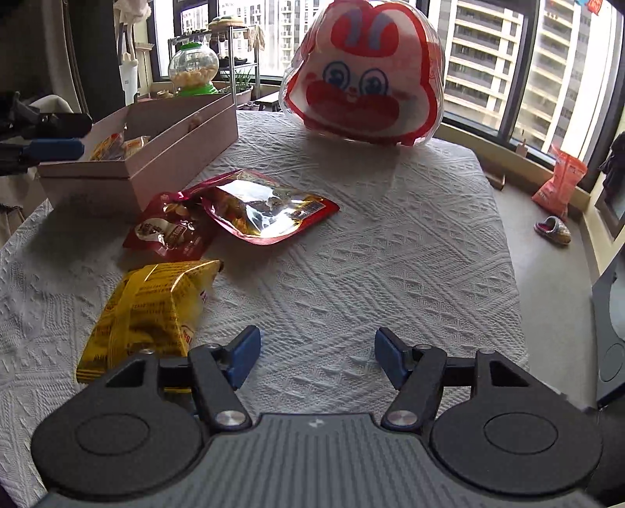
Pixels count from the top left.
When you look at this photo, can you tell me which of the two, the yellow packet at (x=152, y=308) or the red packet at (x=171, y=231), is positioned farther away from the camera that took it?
red packet
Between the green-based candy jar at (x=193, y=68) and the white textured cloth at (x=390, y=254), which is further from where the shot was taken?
green-based candy jar
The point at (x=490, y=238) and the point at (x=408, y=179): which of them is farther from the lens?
point at (x=408, y=179)
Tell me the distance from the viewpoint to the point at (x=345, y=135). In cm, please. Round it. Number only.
35
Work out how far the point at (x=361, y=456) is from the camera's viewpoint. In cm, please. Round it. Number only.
5
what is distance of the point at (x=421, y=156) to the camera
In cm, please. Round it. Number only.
34
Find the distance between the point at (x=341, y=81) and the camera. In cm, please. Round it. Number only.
30
